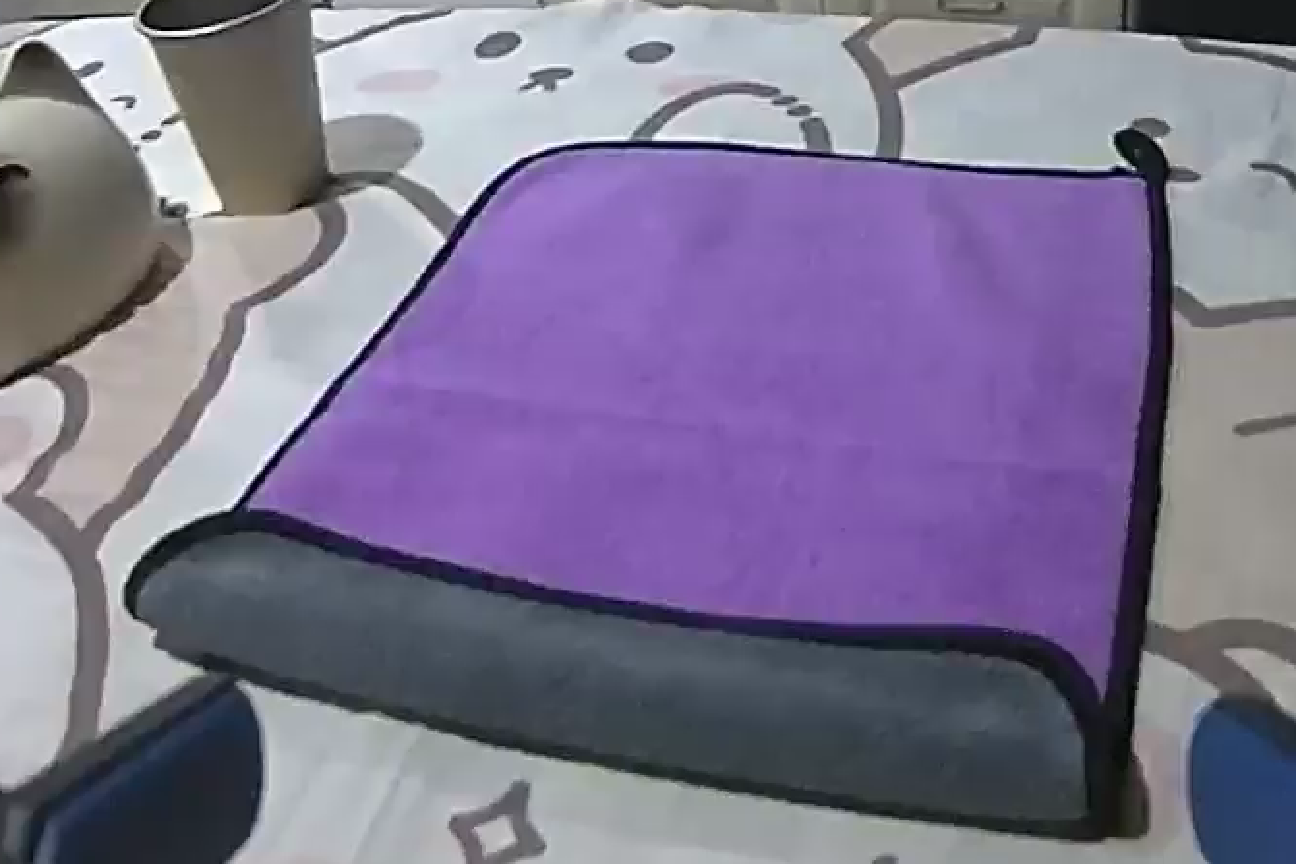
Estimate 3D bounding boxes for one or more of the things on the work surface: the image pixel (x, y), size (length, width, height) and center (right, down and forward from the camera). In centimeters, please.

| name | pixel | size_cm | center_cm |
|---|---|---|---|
| purple towel | [776, 470] | [31.5, 29.0, 2.1] | [2.9, -1.7, 49.7] |

